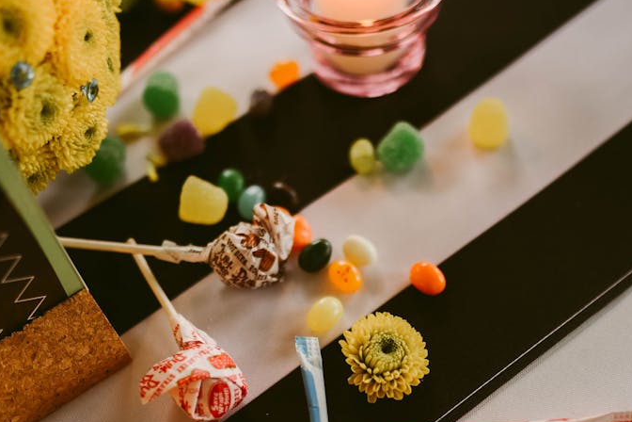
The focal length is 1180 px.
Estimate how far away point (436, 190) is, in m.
0.450
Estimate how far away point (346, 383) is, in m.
0.406
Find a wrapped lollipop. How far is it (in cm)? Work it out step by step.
Pixel: (226, 251)
Endpoints: (63, 244), (291, 247)
Size in pixels = sqrt((291 - 63)^2 + (247 - 244)^2) = 228 px
True size ≈ 8.0 cm
Distance from the camera = focal length * true size / size in pixels = 1180 * 8.0 / 228 = 41.4 cm
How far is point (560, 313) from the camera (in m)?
0.416
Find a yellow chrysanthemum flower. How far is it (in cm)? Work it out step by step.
Pixel: (385, 356)
Endpoints: (360, 319), (409, 393)
Size in pixels = sqrt((409 - 360)^2 + (393 - 319)^2) = 89 px
True size ≈ 3.0 cm
Distance from the camera = focal length * true size / size in pixels = 1180 * 3.0 / 89 = 39.8 cm
